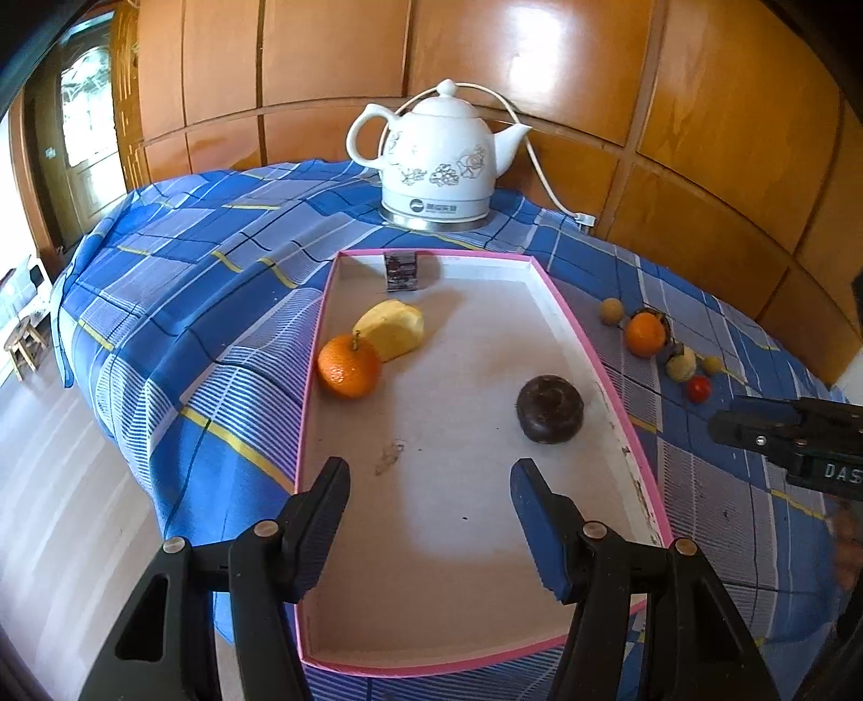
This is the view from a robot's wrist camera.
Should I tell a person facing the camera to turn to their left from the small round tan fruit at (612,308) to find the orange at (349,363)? no
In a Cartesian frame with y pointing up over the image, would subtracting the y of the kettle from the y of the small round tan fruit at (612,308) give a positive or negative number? negative
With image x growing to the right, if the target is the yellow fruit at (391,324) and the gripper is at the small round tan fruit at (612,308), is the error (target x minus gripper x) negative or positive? negative
